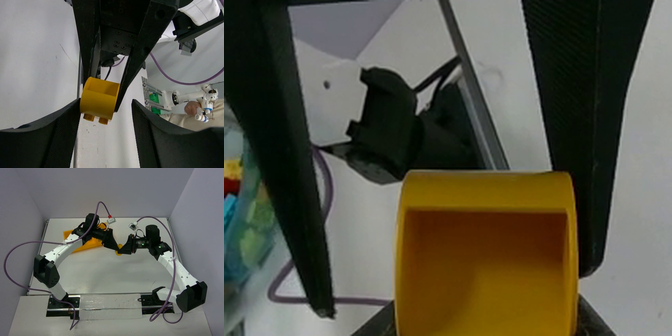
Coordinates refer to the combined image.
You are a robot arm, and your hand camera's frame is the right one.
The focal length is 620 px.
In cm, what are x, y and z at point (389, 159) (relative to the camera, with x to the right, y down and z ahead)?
(-4.9, -0.7, 54.8)

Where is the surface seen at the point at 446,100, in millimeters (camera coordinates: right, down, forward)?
(0, -71, 677)

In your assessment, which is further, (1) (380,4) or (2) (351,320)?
(1) (380,4)

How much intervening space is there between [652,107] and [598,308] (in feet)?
0.530

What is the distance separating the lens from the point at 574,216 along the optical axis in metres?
0.124

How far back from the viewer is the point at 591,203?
0.131 meters

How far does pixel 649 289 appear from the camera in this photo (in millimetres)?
424

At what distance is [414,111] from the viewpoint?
0.563 metres

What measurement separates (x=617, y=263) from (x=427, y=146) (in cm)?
21.8

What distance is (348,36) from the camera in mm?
859

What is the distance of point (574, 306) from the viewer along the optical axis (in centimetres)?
11.8

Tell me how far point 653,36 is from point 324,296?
17.03 inches

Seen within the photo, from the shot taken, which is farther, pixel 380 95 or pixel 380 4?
pixel 380 4

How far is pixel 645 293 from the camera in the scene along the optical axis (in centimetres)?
42.6

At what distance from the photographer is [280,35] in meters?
0.126

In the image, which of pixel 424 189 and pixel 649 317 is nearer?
pixel 424 189

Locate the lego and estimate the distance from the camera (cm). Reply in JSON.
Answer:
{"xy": [488, 295], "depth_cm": 12.3}
